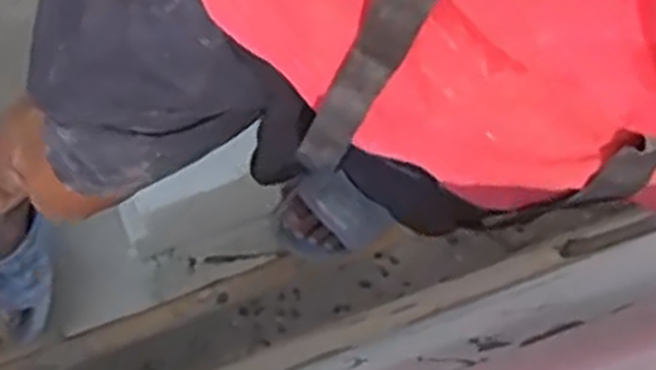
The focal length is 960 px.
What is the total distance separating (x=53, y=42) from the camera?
0.550 m

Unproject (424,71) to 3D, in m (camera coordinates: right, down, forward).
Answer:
(0.043, -0.052, 0.440)

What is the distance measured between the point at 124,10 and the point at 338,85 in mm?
138

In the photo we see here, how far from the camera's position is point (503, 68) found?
420 mm

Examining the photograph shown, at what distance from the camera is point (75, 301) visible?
4.018 ft

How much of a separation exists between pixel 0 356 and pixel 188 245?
26.9 cm

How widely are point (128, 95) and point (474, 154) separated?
0.212 m

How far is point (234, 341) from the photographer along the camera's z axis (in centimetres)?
265.3

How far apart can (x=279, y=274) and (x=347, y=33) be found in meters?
0.832

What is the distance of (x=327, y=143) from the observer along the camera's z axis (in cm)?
53.2

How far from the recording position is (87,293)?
123.3 centimetres

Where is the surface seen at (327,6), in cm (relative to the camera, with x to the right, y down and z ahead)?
(-0.1, -8.4, 44.9)

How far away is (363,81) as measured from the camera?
480mm

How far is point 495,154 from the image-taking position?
0.503m

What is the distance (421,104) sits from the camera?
1.580 ft

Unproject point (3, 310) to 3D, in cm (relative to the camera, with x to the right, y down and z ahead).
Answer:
(-37.4, 14.5, 108.3)
